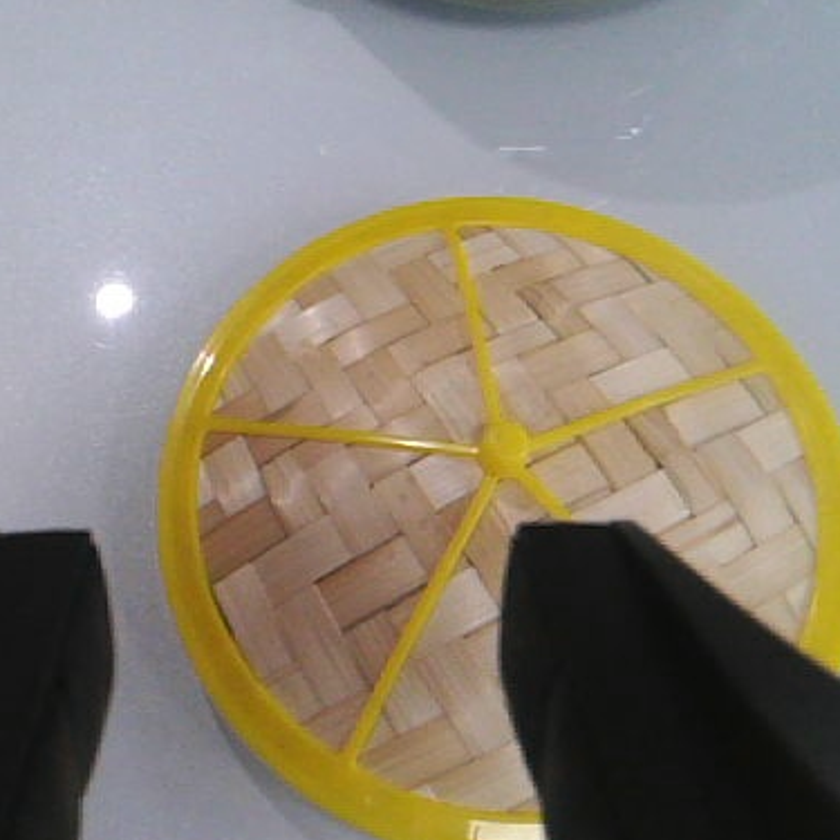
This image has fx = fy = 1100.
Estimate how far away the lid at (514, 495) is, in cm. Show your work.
Actual span ≈ 22.1 cm
Opposite edges: (216, 699), (768, 323)
Apparent span = sqrt((768 - 216)^2 + (699 - 323)^2) = 668 px
Depth = focal length * actual span / apparent span = 1100 * 22.1 / 668 = 36.4 cm
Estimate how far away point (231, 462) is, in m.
0.363
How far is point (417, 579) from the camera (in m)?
0.330
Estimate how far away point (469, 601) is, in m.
0.325
